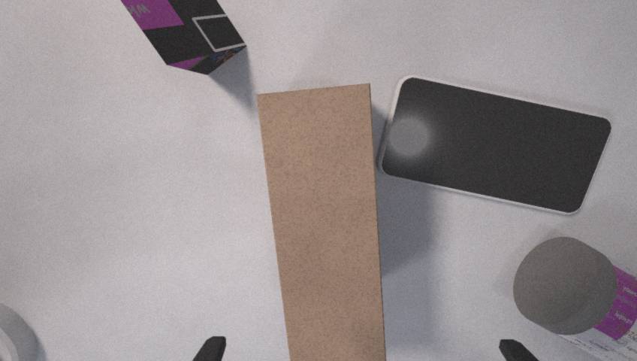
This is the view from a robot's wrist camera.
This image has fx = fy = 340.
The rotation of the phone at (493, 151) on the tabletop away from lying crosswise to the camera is 12 degrees.
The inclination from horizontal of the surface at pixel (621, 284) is 42 degrees.
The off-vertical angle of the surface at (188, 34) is 30 degrees.
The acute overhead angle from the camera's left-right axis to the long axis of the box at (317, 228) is 85 degrees.
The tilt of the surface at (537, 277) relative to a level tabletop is 90 degrees.
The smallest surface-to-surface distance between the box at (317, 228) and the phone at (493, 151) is 12 mm.
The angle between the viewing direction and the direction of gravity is 13 degrees.
